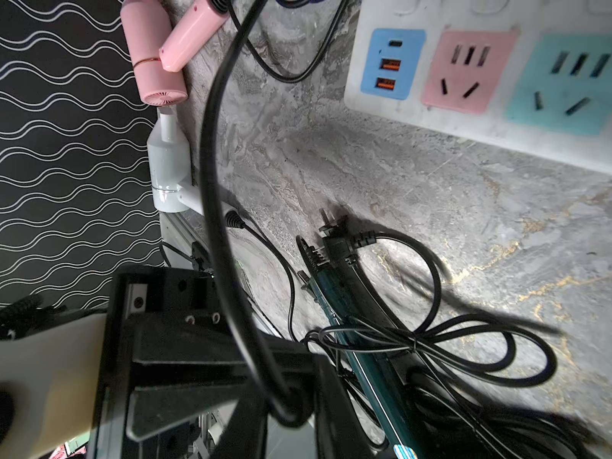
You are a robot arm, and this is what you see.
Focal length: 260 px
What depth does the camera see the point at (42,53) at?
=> 0.37 m
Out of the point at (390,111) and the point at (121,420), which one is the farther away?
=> the point at (390,111)
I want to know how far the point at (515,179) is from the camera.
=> 0.16 m
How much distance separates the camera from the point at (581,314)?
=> 0.16 m
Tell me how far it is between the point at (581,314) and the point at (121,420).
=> 0.24 m
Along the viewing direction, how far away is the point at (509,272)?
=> 0.17 m
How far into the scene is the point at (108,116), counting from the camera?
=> 0.46 m
